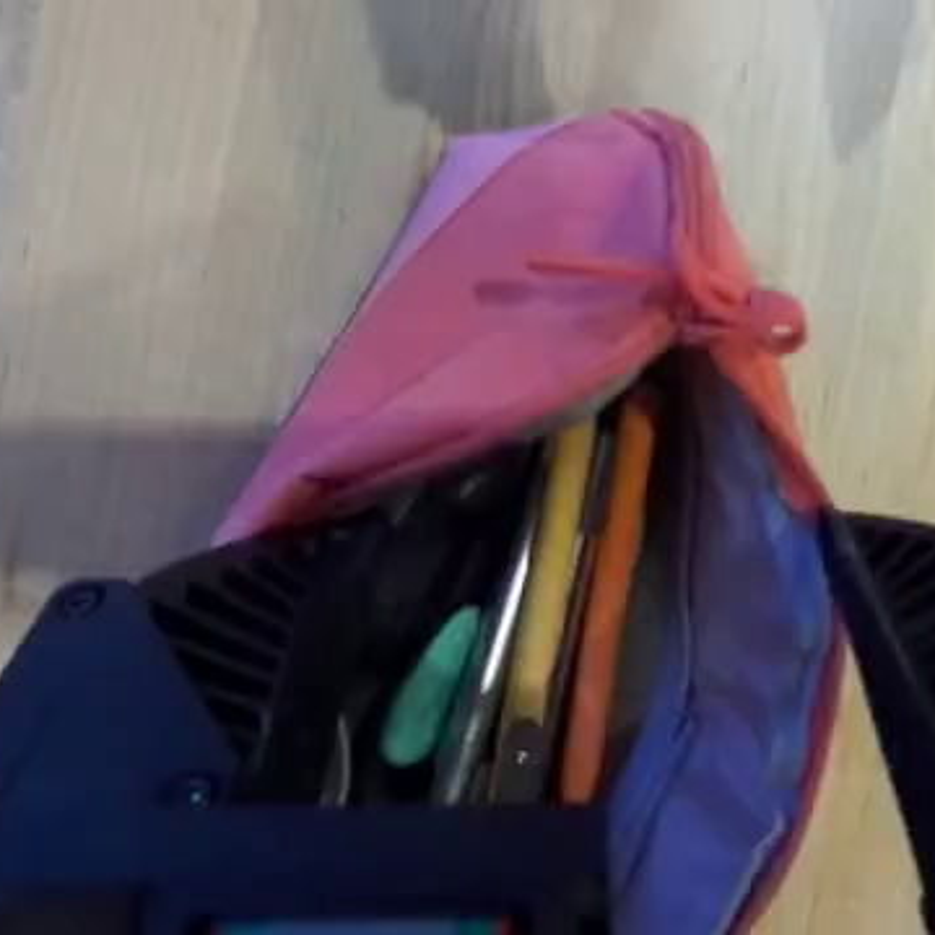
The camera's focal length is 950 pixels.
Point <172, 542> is 0 centimeters above the tabletop.
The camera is 26 centimeters above the tabletop.
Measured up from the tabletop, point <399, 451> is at 7 centimeters.
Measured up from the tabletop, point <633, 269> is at 8 centimeters.
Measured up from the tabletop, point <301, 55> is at 0 centimeters.
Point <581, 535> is 4 centimeters above the tabletop.
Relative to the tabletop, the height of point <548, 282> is 7 centimeters.
